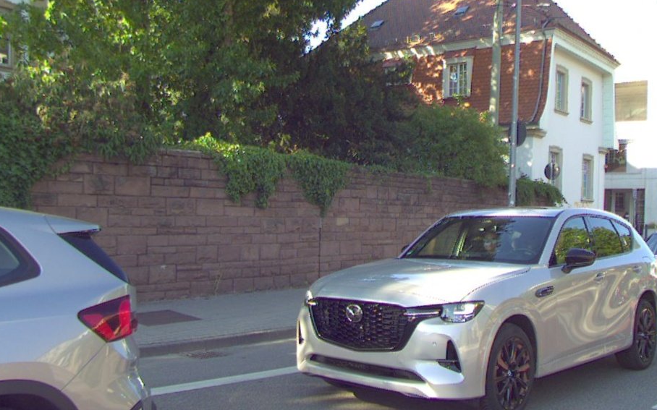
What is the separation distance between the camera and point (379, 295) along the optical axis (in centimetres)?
548

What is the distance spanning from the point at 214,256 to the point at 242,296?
853mm

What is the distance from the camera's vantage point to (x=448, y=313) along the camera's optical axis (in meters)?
5.33

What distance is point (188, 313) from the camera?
10.1m

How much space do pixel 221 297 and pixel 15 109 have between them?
4.25 meters

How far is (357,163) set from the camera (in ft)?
51.2

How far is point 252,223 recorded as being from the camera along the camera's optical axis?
13.0 metres

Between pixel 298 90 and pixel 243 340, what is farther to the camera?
pixel 298 90

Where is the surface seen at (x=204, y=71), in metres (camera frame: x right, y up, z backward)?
(-2.58, 2.66, -14.87)

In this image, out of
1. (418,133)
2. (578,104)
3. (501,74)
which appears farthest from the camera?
(578,104)

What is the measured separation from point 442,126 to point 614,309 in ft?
44.7

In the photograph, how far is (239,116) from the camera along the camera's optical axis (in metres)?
18.5

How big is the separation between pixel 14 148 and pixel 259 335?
4.13 metres

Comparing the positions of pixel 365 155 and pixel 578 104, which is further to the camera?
pixel 578 104

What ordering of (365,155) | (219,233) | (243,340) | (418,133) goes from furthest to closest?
1. (418,133)
2. (365,155)
3. (219,233)
4. (243,340)

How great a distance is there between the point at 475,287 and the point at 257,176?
26.2ft

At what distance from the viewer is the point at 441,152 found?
67.9ft

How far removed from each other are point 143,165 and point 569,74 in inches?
854

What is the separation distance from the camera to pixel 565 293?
618 cm

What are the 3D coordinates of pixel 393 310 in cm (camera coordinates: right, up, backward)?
(52, -83, -581)

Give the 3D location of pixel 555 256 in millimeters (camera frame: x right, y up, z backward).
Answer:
(1993, -440, -6381)

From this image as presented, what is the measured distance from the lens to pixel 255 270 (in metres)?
13.1
